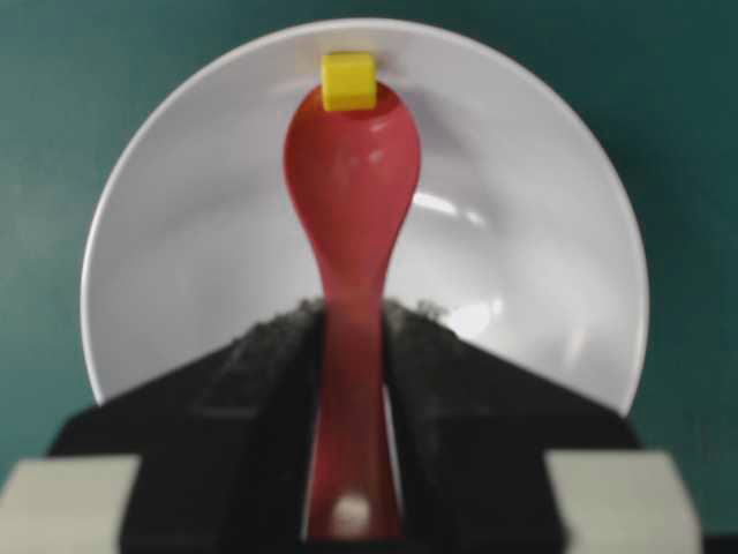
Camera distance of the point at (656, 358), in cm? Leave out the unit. 25.7
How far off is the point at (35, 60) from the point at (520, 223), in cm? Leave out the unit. 18.7
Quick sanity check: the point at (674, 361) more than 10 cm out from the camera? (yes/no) Yes.
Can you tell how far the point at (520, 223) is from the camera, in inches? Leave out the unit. 9.2
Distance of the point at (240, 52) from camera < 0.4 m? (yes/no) Yes.
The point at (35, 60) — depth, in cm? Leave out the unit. 27.6
